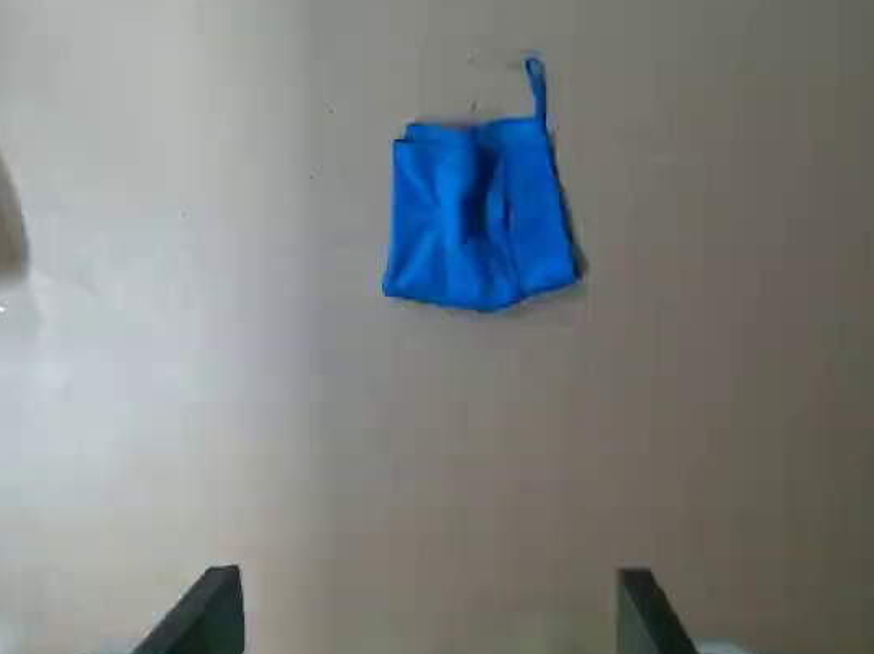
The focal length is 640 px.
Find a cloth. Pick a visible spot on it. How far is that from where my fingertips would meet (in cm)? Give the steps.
Where the fingertips would meet: at (434, 574), depth: about 15.6 cm
Cloth: at (479, 233), depth: about 53.0 cm
Forward = object depth - fingertip depth = 53.0 - 15.6 = 37.4 cm
Right of the fingertips: about 1.7 cm
Down from the fingertips: about -15.3 cm
Distance = sqrt(forward^2 + right^2 + down^2) = sqrt(37.4^2 + 1.7^2 + (-15.3)^2) = 40.4 cm
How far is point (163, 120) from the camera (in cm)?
52.1
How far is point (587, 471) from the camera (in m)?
0.601
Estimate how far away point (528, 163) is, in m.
0.526
